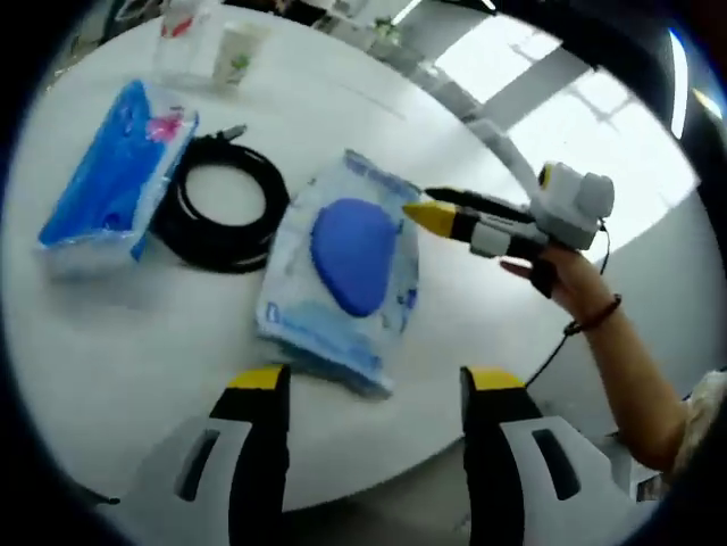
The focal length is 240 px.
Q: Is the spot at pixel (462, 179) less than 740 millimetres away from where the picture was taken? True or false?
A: true
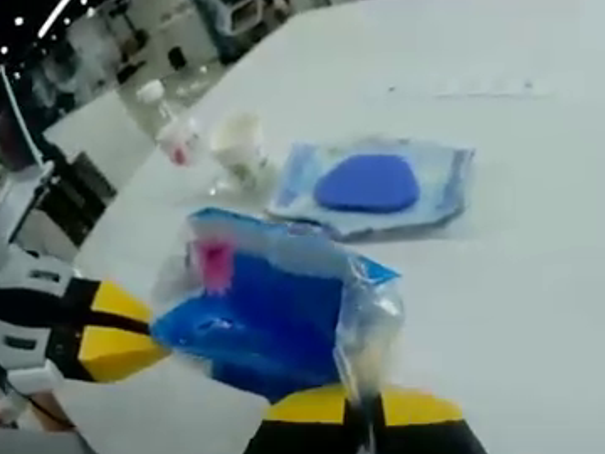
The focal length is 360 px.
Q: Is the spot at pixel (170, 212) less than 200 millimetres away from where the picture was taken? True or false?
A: false
